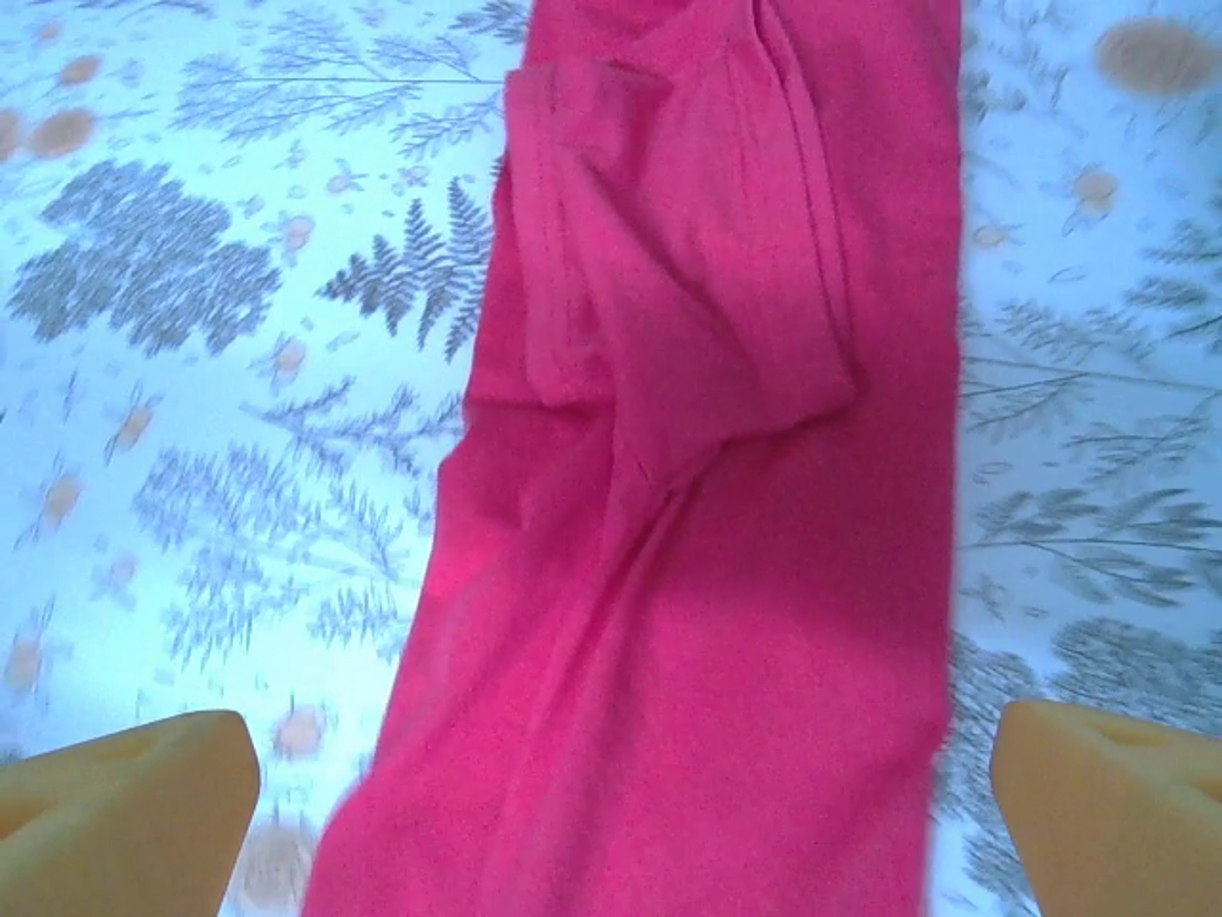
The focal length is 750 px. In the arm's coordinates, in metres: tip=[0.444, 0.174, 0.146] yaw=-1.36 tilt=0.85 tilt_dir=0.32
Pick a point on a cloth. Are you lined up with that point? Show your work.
Cloth: pixel (726, 631)
Spot straight below the gripper: (677, 760)
Offset right in the image ≈ 0.015 m
Offset up in the image ≈ 0.034 m
Image right, in the arm's axes = (cos(yaw), sin(yaw)) = (cos(-1.36), sin(-1.36)) = (0.209, -0.978)
Image up, in the arm's axes = (-sin(yaw), cos(yaw)) = (0.978, 0.209)
Move = offset right × image right + offset up × image up = 0.015 × (0.209, -0.978) + 0.034 × (0.978, 0.209) = (0.036, -0.008) m
Target = tip + move = (0.444, 0.174) + (0.036, -0.008) = (0.480, 0.166) m
Distance to move = √(0.036² + (-0.008)²) = 0.037 m
Lined up (within 0.02 m)? 0.037 ≥ 0.02, so no
